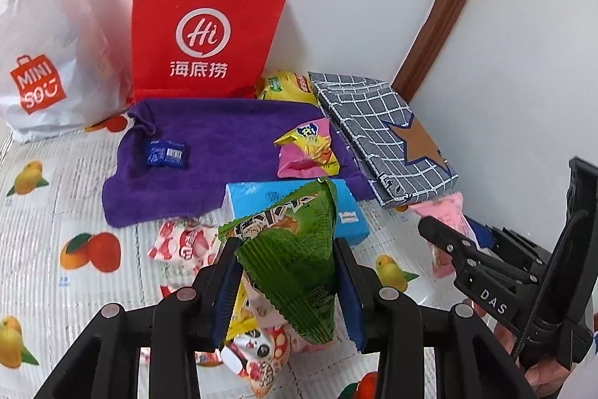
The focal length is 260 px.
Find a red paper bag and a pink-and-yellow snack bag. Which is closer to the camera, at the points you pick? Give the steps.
Red paper bag: pixel (205, 23), depth ≈ 32.4 cm
Pink-and-yellow snack bag: pixel (310, 150), depth ≈ 37.2 cm
Depths: 32.4 < 37.2
Answer: red paper bag
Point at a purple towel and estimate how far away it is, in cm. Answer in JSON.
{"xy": [215, 147], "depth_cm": 39.0}
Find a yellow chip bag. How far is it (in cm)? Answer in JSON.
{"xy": [286, 87], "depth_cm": 50.2}
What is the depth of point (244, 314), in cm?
19.9
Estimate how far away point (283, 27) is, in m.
0.47
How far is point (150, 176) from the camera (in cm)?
30.7
